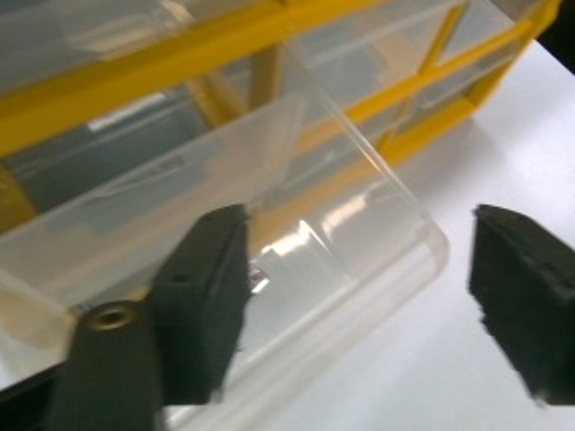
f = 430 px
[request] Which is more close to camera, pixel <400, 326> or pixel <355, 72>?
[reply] pixel <355, 72>
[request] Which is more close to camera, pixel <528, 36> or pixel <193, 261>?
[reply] pixel <193, 261>
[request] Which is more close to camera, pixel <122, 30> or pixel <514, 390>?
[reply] pixel <122, 30>
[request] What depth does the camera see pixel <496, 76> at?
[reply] 0.359 m
